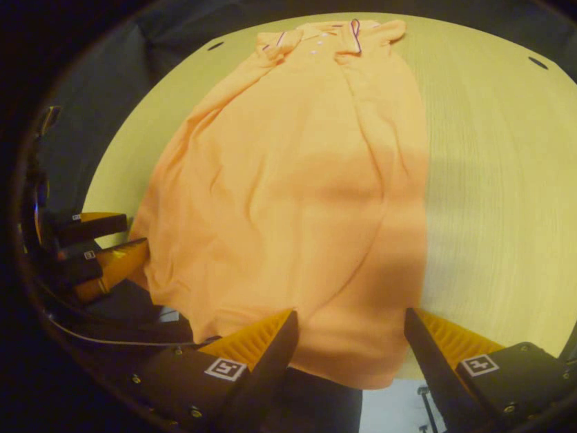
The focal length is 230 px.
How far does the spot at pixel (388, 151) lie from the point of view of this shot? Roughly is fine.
Approximately 16 cm
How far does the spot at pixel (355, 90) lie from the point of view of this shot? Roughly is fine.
Approximately 19 cm
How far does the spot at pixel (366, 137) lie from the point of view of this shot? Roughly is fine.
Approximately 17 cm
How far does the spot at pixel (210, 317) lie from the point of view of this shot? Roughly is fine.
Approximately 17 cm
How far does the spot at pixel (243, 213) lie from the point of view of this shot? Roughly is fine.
Approximately 19 cm
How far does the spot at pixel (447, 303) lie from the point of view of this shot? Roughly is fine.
Approximately 12 cm
